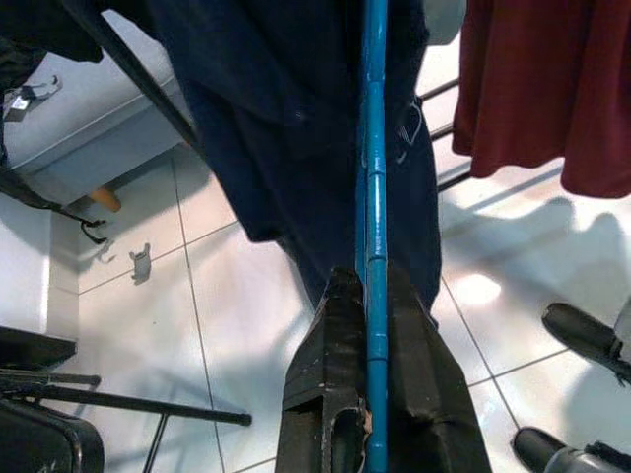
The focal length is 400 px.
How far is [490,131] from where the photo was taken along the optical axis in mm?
550

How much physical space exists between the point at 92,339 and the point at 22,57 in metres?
0.646

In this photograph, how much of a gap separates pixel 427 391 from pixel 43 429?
0.601 meters

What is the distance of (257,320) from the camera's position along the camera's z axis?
846 mm

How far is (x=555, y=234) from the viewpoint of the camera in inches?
28.91

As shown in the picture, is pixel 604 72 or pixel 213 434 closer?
pixel 604 72

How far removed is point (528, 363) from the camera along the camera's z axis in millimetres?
655

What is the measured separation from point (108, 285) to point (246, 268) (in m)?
0.383

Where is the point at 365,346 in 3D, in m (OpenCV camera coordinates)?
(0.008, 0.020, 0.071)

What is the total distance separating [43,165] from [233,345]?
0.544 meters

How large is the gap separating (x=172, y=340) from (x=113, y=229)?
364mm

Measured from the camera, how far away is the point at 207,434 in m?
0.784

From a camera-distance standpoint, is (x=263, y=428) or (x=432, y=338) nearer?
(x=432, y=338)

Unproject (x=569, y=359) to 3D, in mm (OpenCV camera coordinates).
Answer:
(403, 202, 639)

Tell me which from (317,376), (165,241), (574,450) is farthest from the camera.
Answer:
(165,241)

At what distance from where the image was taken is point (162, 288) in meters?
0.948

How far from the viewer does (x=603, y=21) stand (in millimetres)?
402

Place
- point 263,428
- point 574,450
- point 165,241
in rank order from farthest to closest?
point 165,241 → point 263,428 → point 574,450

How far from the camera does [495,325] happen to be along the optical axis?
697 millimetres

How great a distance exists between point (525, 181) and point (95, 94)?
0.871m

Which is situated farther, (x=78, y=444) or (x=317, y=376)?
(x=78, y=444)

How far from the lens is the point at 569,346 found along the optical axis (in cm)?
63.4

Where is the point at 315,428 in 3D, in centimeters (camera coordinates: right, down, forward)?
(0.0, 3.1, 6.3)
